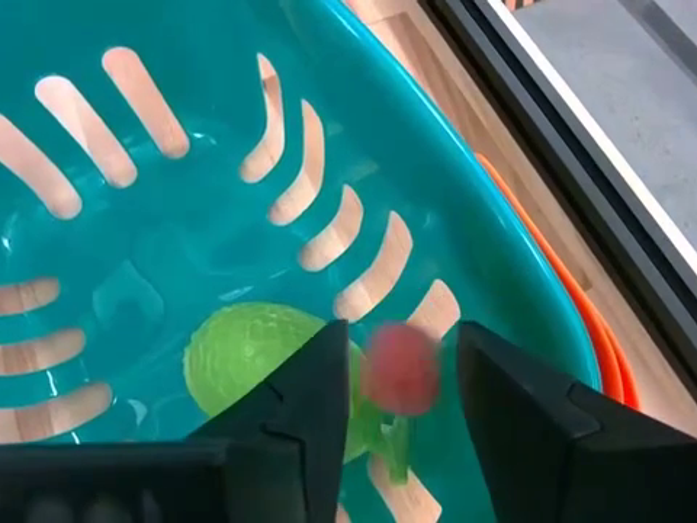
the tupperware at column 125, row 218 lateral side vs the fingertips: left
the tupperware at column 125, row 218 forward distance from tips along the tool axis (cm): 10.6
